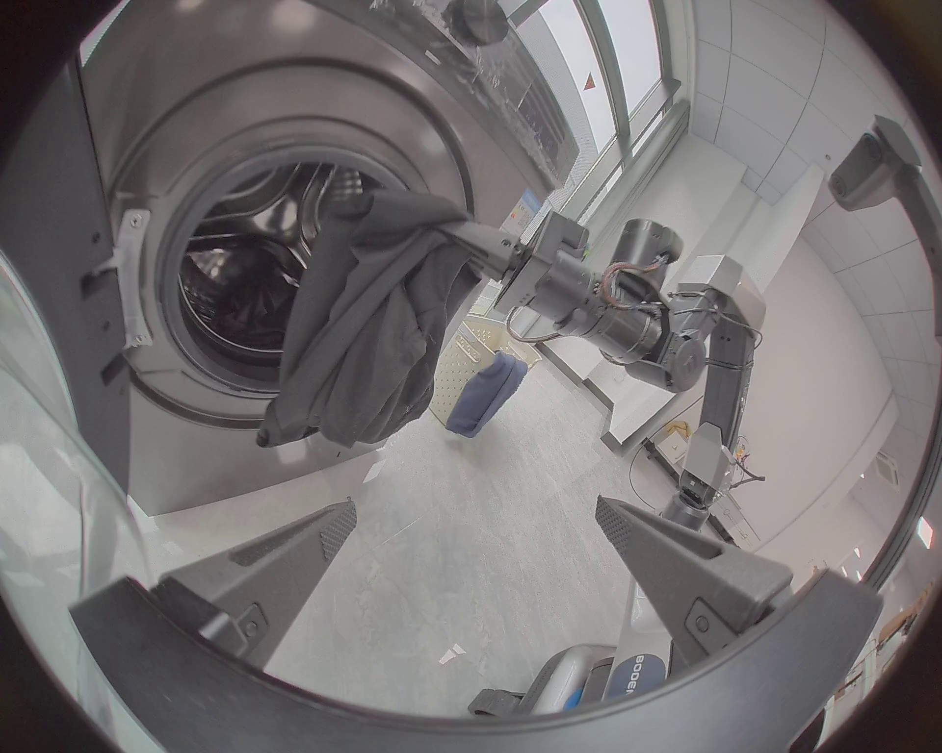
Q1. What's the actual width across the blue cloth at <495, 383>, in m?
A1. roughly 0.127 m

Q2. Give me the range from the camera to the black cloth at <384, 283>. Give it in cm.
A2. roughly 19.1 cm

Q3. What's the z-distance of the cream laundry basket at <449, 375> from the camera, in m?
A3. roughly 0.869 m

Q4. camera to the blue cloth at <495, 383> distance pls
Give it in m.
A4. roughly 0.765 m

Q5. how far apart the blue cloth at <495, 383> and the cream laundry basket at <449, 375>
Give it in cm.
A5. roughly 18.0 cm

